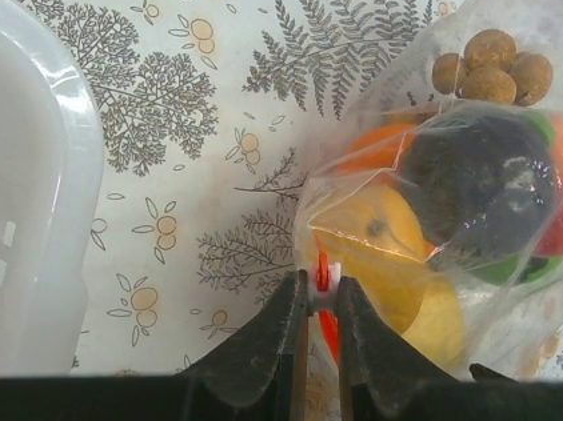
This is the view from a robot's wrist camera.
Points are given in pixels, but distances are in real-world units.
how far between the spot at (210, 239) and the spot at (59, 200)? approximately 0.143 m
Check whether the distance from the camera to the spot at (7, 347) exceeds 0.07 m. yes
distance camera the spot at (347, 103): approximately 0.311 m
